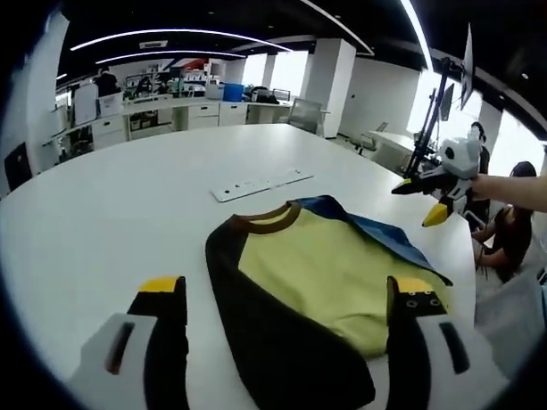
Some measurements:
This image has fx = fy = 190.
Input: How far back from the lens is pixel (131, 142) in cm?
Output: 61.1
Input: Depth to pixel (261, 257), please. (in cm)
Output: 27.3
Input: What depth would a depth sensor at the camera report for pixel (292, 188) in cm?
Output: 45.6
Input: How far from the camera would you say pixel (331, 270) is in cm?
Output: 26.5
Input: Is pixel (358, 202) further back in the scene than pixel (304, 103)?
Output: Nope
